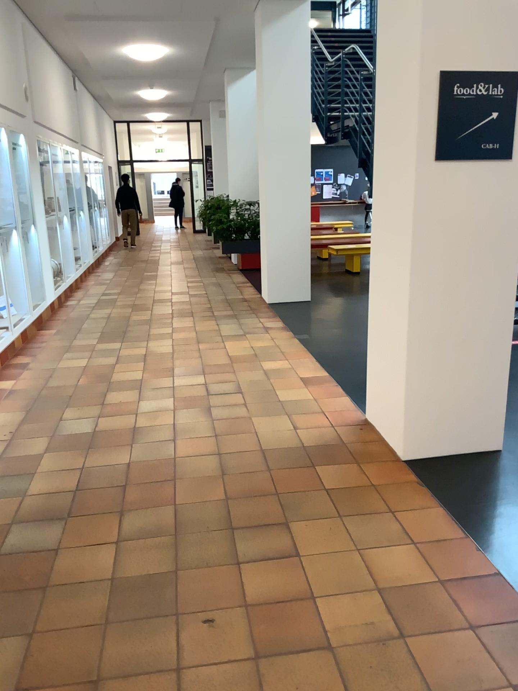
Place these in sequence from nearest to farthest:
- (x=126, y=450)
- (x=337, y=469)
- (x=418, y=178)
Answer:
(x=418, y=178)
(x=337, y=469)
(x=126, y=450)

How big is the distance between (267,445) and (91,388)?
5.79ft

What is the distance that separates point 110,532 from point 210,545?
18.7 inches

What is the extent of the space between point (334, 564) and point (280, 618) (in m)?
0.38

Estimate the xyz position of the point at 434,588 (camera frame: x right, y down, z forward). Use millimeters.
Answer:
(668, 947, 2160)

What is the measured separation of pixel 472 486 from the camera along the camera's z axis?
2873 millimetres

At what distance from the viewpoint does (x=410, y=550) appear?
7.84ft

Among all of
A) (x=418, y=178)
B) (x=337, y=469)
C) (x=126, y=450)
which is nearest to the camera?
(x=418, y=178)

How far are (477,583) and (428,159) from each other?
6.25 feet

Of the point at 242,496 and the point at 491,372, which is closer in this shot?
the point at 242,496

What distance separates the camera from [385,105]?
2951 millimetres

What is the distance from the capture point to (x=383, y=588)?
2166 mm

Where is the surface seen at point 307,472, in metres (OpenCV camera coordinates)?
(0.27, 0.72, 3.07)

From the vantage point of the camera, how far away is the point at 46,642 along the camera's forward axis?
1.97 metres

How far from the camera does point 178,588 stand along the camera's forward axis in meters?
2.20

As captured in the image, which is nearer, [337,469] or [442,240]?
[442,240]

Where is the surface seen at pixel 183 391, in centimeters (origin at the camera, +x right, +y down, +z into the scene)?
(-56, 41, 433)

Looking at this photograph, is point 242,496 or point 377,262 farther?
point 377,262

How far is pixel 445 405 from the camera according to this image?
3148mm

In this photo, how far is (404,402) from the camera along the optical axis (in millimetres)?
3100

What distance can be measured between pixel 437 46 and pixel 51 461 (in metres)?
2.98

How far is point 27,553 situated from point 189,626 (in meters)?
0.87

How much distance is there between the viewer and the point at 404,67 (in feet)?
9.23
